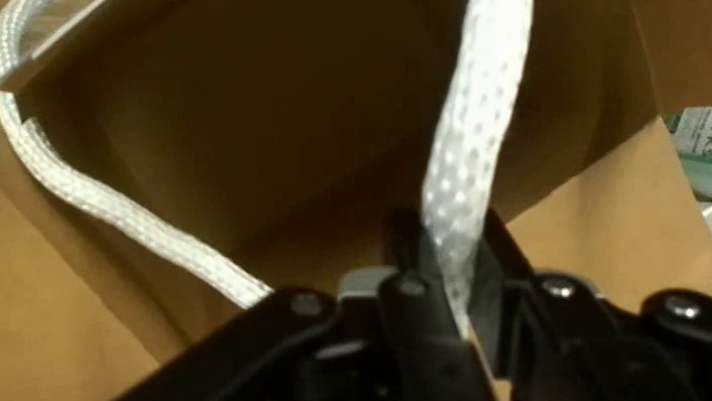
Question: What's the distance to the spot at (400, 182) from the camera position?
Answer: 19.7 in

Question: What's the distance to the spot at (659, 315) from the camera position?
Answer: 4.8 in

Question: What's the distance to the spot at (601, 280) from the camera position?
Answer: 14.2 in

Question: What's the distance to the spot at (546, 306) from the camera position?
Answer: 4.9 in

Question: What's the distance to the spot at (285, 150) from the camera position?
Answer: 20.9 in

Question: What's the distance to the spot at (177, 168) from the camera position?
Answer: 20.2 in

